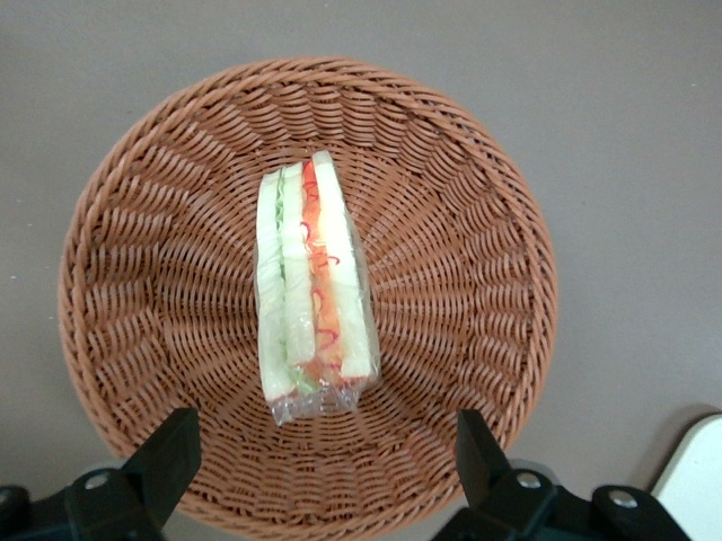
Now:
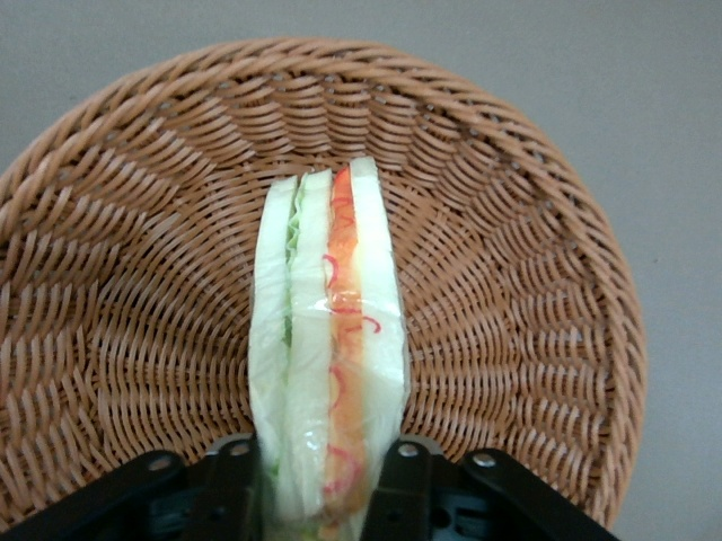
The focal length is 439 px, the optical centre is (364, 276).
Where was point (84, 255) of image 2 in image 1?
[148, 224]
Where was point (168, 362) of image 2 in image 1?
[212, 299]
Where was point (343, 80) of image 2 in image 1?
[319, 85]
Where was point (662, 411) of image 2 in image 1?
[597, 324]
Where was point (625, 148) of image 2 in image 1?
[553, 114]
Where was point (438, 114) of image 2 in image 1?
[389, 103]
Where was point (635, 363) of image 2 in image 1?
[547, 275]
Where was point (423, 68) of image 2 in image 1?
[375, 71]
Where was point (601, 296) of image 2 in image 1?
[519, 228]
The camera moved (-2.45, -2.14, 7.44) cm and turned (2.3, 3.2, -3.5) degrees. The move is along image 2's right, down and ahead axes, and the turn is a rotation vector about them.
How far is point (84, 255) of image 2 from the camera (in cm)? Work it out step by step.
Match in image 1: (148, 224)
Lens distortion: small
With the camera's turn undone = (148, 224) rotated by (-2.3, -3.2, 3.5) degrees = (121, 226)
Parallax in x = 121 - 84 = 37 px
Pixels from centre = 121 - 364 = -243 px
Depth = (focal length * move right - pixels from centre * move ahead) / parallax = (439 * (-2.45) - (-243) * 7.44) / 37 = (-1075.55 - (-1807.92)) / 37 = 732.37 / 37 = 19.8 cm
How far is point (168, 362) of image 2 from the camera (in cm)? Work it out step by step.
Match in image 1: (212, 299)
Lens distortion: small
With the camera's turn undone = (212, 299) rotated by (-2.3, -3.2, 3.5) degrees = (182, 307)
Parallax in y = 307 - 362 = -55 px
Pixels from centre = 307 - 276 = 31 px
Depth = (focal length * move down - pixels from centre * move ahead) / parallax = (439 * (-2.14) - 31 * 7.44) / (-55) = (-939.46 - 230.64) / (-55) = -1170.1 / (-55) = 21.3 cm
